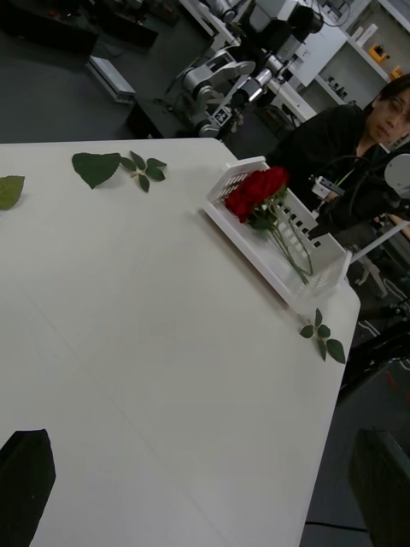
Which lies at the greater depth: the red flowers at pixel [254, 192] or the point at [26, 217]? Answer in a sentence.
Out of the red flowers at pixel [254, 192] and the point at [26, 217], the one further from the camera is the red flowers at pixel [254, 192].
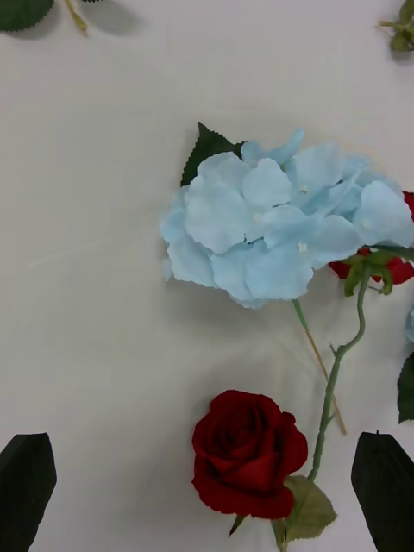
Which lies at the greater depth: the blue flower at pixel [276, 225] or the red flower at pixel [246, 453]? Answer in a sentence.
Out of the blue flower at pixel [276, 225] and the red flower at pixel [246, 453], the one further from the camera is the red flower.
